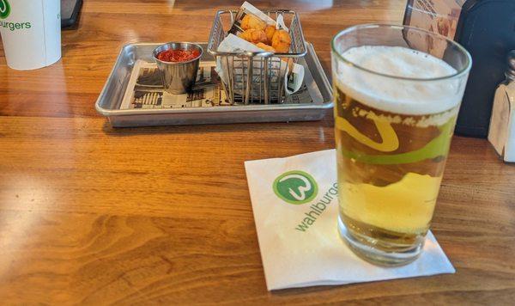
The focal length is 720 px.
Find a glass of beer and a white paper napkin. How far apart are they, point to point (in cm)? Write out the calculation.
Glass of beer: at (393, 134), depth: about 45.2 cm
White paper napkin: at (315, 232), depth: about 51.8 cm
Offset in the image plane: about 8.1 cm
Depth offset = 51.8 - 45.2 = 6.6 cm
Straight-line distance = sqrt(offset in the image plane^2 + depth offset^2) = sqrt(8.1^2 + 6.6^2) = 10.4 cm
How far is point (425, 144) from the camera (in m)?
0.454
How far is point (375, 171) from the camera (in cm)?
46.6
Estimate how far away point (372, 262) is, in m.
0.495
